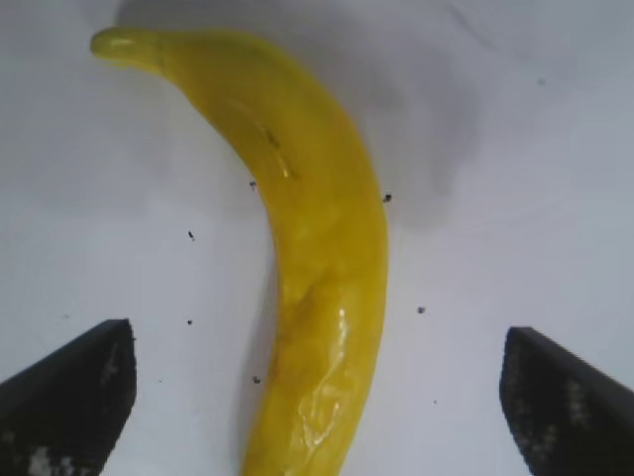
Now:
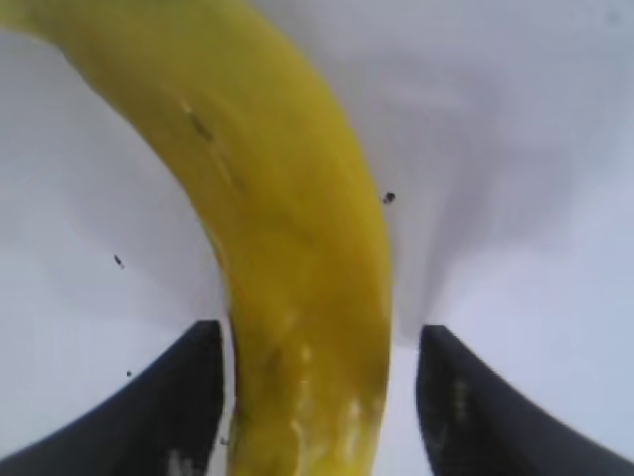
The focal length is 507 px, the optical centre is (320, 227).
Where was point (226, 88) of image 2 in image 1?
[285, 114]
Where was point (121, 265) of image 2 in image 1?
[192, 238]
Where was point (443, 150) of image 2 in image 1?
[427, 165]
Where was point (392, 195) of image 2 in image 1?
[389, 196]
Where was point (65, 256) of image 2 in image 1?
[153, 229]
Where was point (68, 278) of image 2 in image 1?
[153, 245]
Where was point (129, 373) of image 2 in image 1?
[189, 322]
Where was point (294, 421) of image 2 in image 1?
[320, 340]
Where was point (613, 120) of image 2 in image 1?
[546, 150]
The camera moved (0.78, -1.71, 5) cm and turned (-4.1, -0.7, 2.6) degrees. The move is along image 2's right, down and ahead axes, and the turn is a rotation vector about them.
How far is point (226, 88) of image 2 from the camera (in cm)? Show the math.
In image 1: (285, 114)
Lens distortion: small
Without the rotation = (285, 114) rotated by (4.1, 0.7, -2.6) degrees = (285, 77)
Shift in x = 285 - 226 = 59 px
Pixels from centre = 285 - 320 = -35 px
Depth = (focal length * move right - pixels from centre * move ahead) / shift = (507 * 0.78 - (-35) * 5) / 59 = (395.46 - (-175)) / 59 = 570.46 / 59 = 9.7 cm
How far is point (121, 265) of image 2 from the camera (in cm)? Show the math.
In image 1: (192, 238)
Lens distortion: small
Without the rotation = (192, 238) rotated by (4.1, 0.7, -2.6) degrees = (198, 207)
Shift in x = 198 - 121 = 77 px
Pixels from centre = 198 - 320 = -122 px
Depth = (focal length * move right - pixels from centre * move ahead) / shift = (507 * 0.78 - (-122) * 5) / 77 = (395.46 - (-610)) / 77 = 1005.46 / 77 = 13.1 cm
